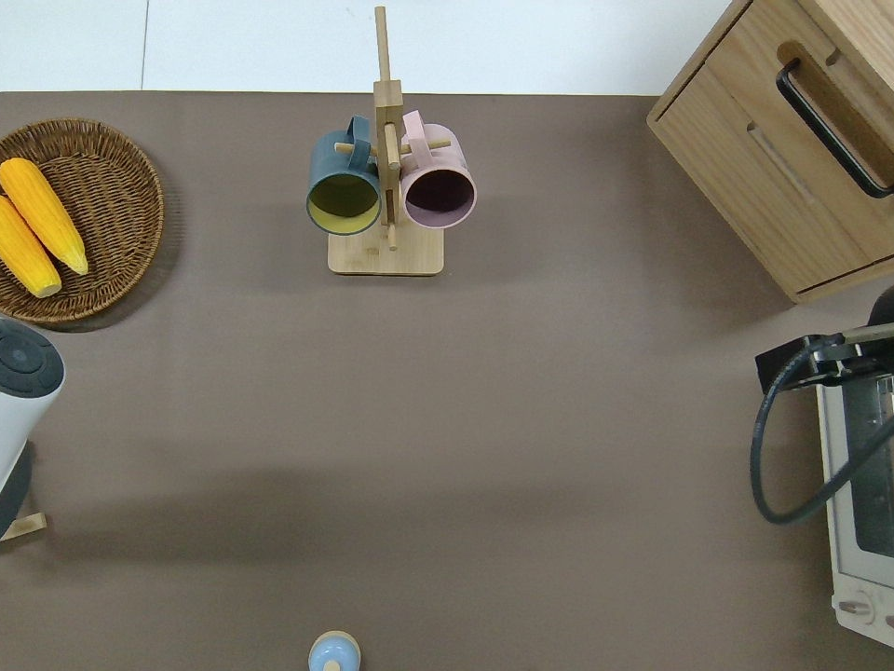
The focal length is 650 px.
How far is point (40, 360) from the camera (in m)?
0.469
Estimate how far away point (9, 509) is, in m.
0.449
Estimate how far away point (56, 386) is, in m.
0.471
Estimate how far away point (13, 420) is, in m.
0.446
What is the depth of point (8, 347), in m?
0.455
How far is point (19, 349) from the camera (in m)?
0.461
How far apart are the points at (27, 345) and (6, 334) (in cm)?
1.6
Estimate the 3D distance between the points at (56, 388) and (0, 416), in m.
0.041
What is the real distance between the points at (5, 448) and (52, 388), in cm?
5.0
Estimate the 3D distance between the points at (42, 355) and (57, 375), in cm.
1.7
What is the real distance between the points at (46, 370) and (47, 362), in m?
0.008
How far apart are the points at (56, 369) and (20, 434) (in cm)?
5.1
